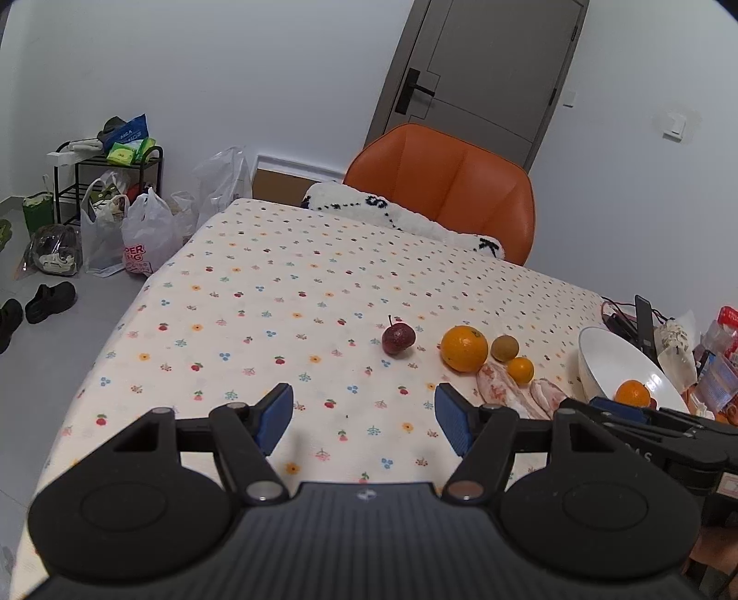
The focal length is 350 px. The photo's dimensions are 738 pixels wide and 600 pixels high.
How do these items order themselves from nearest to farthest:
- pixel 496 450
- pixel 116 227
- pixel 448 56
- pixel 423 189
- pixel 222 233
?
pixel 496 450, pixel 222 233, pixel 423 189, pixel 116 227, pixel 448 56

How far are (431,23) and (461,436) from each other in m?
1.76

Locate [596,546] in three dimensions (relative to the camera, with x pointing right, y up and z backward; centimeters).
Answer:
(3.7, -3.8, -3.6)

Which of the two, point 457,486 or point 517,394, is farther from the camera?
point 517,394

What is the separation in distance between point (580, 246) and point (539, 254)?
0.865 feet

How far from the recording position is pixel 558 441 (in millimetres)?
73

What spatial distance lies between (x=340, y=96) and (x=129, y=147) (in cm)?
104.3

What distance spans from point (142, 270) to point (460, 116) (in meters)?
1.64

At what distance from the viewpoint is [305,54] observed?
1242 millimetres

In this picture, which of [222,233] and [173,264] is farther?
[222,233]

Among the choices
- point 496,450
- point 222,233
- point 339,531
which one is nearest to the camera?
point 339,531

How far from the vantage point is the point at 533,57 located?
126.3cm

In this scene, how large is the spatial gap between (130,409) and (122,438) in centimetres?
11.7

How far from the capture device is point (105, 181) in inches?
47.76

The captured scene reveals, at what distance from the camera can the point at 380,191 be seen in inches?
32.03

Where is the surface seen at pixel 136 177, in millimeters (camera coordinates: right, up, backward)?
(-1117, 641, -1307)

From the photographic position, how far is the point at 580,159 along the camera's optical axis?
49.30 inches

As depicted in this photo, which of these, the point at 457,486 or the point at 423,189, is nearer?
the point at 457,486

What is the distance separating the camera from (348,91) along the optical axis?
1.37m

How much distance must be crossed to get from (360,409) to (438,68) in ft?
5.47

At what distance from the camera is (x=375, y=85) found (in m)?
1.36

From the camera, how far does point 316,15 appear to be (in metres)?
1.13

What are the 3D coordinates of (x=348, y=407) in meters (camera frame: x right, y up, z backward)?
(-0.012, -0.063, -0.215)
